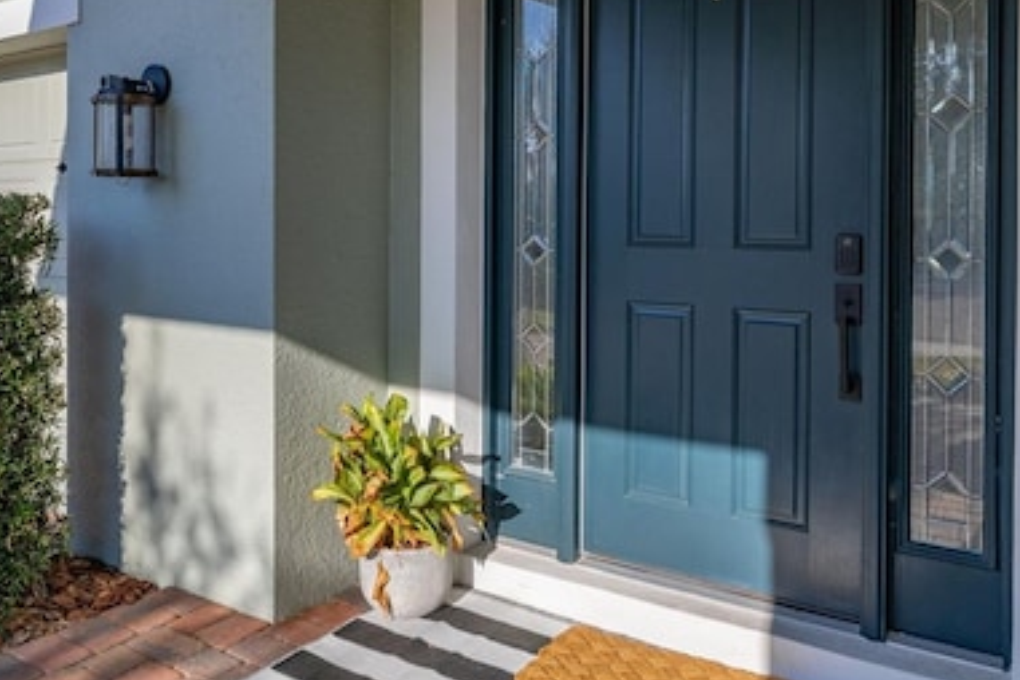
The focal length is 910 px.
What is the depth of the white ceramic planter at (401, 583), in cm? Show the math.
Endpoints: (357, 581), (454, 581)
Actual size: about 29.7 cm
Size in pixels = 454 - 357 = 97 px
Distance = focal length * actual size / size in pixels = 910 * 29.7 / 97 = 278.6 cm
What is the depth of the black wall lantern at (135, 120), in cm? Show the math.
Endpoints: (150, 63), (150, 178)
Actual size: about 38.2 cm
Size in pixels = 178 - 63 = 115 px
Distance = focal length * actual size / size in pixels = 910 * 38.2 / 115 = 302.3 cm
